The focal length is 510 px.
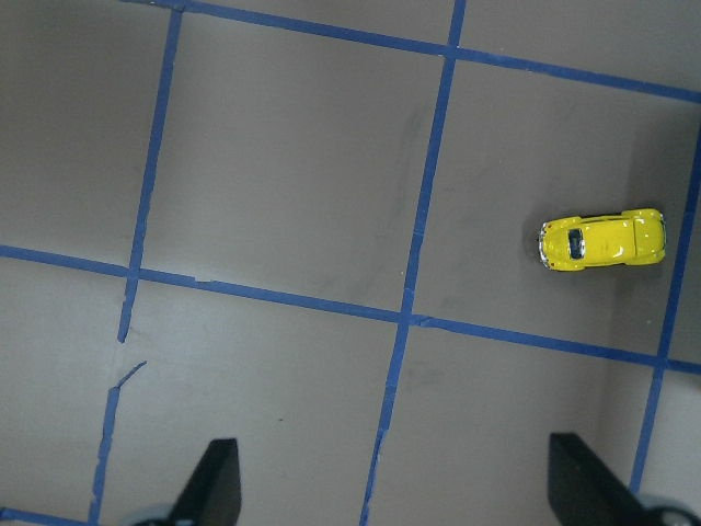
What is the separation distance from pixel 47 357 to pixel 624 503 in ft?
1.603

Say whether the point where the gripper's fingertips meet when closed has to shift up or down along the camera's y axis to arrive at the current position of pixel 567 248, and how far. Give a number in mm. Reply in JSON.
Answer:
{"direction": "up", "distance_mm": 70}

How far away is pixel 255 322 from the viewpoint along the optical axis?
18.05 inches

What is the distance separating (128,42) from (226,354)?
0.291m

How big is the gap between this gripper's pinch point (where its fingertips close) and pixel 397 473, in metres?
0.336

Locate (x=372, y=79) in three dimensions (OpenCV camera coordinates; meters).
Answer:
(0.014, -0.160, 0.449)

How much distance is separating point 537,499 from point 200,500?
0.443 metres

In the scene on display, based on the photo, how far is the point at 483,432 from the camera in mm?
464

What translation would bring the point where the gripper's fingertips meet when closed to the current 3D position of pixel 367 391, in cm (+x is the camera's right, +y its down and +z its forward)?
(-0.1, 6.1, 30.2)

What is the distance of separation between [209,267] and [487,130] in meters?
0.278

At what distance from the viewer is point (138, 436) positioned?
46.3 cm

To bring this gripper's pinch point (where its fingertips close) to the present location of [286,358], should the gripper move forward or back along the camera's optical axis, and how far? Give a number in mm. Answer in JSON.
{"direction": "forward", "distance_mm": 300}

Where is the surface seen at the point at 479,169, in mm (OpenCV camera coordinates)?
(109, -81, 454)

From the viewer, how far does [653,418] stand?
465 millimetres

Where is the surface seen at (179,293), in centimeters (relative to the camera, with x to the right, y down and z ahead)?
(-16.1, 3.0, 45.7)

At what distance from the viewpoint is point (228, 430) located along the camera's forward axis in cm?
46.3

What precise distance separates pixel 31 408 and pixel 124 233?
18.3cm

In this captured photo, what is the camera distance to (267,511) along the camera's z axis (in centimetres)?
46.7

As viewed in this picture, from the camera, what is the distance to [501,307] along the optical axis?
0.460 meters

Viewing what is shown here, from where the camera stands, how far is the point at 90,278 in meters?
0.456

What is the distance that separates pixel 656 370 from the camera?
1.521 feet

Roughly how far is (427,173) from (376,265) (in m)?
0.094
